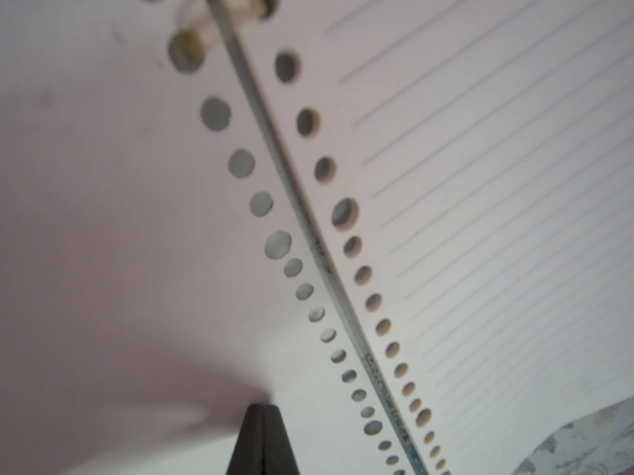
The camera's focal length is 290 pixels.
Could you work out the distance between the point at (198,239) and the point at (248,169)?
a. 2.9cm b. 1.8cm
b. 1.8cm
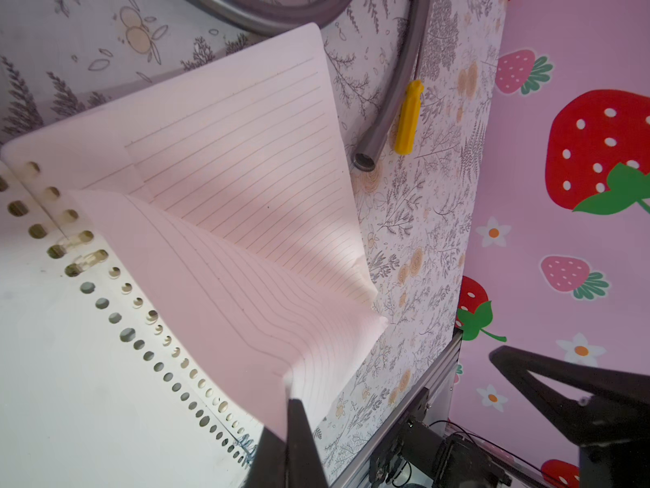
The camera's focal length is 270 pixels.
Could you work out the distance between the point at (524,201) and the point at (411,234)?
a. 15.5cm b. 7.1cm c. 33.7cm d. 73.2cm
c. 33.7cm
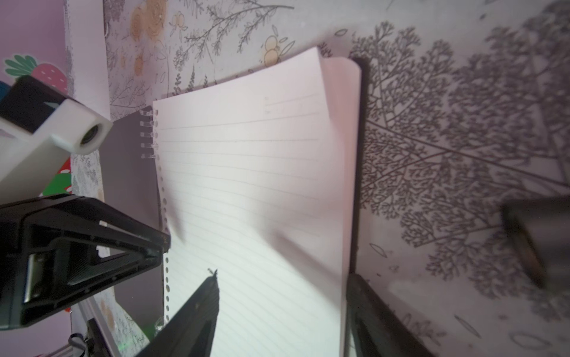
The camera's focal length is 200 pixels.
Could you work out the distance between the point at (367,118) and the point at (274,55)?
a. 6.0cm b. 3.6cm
a. 6.0cm
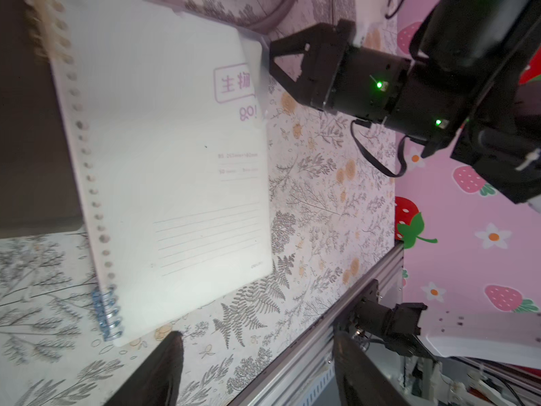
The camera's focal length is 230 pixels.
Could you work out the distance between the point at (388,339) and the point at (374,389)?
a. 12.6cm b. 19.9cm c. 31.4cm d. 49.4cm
d. 49.4cm
